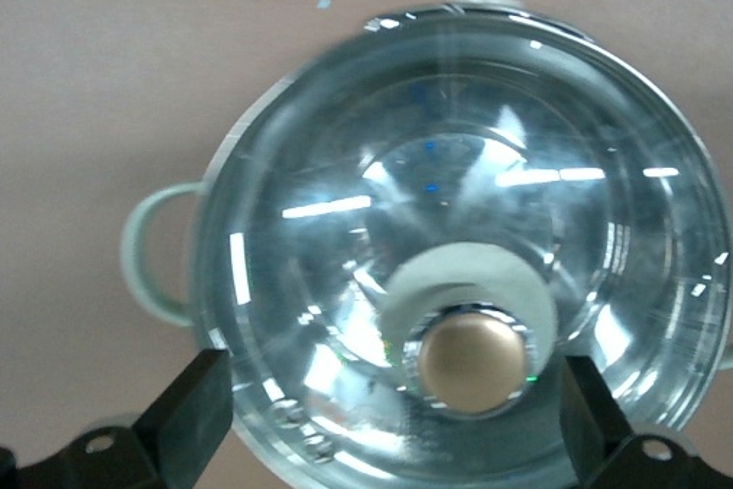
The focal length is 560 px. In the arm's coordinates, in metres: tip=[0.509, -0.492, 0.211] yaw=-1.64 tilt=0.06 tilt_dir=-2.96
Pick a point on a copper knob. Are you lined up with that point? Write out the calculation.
Copper knob: at (473, 360)
Spot straight below the gripper: (402, 332)
Gap right in the image ≈ 0.024 m
Gap up in the image ≈ -0.005 m
Image right, in the arm's axes = (cos(yaw), sin(yaw)) = (cos(-1.64), sin(-1.64)) = (-0.069, -0.998)
Image up, in the arm's axes = (-sin(yaw), cos(yaw)) = (0.998, -0.069)
Move = gap right × image right + gap up × image up = 0.024 × (-0.069, -0.998) + (-0.005) × (0.998, -0.069) = (-0.007, -0.024) m
New position = tip + move = (0.509, -0.492) + (-0.007, -0.024) = (0.502, -0.516) m
Length of the move = √((-0.007)² + (-0.024)²) = 0.025 m
Lined up (within 0.02 m)? 0.025 ≥ 0.02, so no
